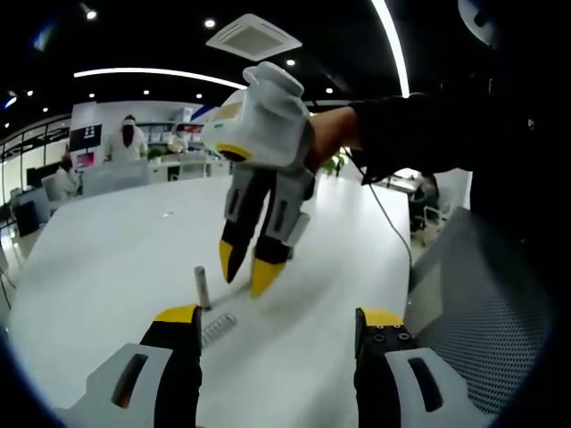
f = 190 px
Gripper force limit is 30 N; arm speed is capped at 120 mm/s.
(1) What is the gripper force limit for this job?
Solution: 30 N
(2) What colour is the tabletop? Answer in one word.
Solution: White
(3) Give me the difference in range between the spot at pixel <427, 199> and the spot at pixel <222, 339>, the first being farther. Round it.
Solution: 252 cm.
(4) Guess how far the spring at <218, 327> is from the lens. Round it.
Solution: 17 cm.
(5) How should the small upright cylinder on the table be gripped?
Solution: Gently by its sides, without tipping it
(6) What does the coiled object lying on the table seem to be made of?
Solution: It seems to be made of metal wire.
